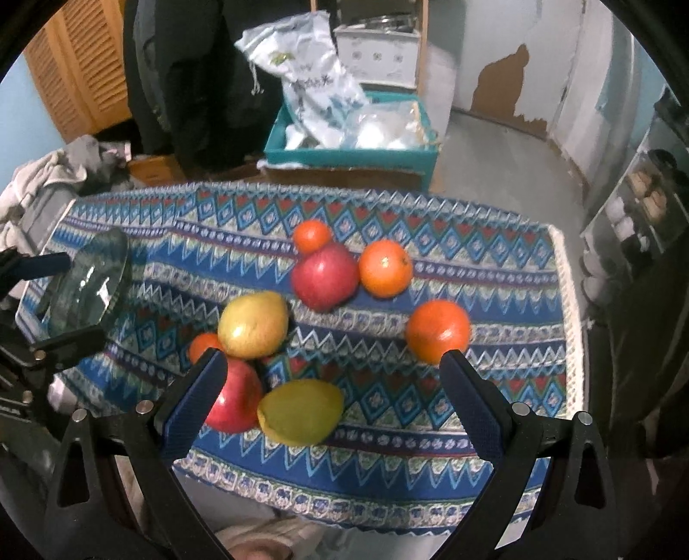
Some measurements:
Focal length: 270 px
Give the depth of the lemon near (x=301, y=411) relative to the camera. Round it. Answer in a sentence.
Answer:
From where the picture was taken, the lemon near (x=301, y=411) is about 20cm away.
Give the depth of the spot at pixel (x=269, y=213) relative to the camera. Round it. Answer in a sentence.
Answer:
From where the picture was taken, the spot at pixel (x=269, y=213) is about 36cm away.
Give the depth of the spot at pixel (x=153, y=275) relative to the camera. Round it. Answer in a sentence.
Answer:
From where the picture was taken, the spot at pixel (x=153, y=275) is about 31cm away.
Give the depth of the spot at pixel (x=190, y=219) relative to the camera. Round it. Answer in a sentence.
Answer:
From where the picture was taken, the spot at pixel (x=190, y=219) is about 35cm away.
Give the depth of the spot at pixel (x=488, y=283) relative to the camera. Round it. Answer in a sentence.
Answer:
From where the picture was taken, the spot at pixel (x=488, y=283) is about 30cm away.
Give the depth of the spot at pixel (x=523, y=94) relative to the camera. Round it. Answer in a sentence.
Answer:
From where the picture was taken, the spot at pixel (x=523, y=94) is about 95cm away.
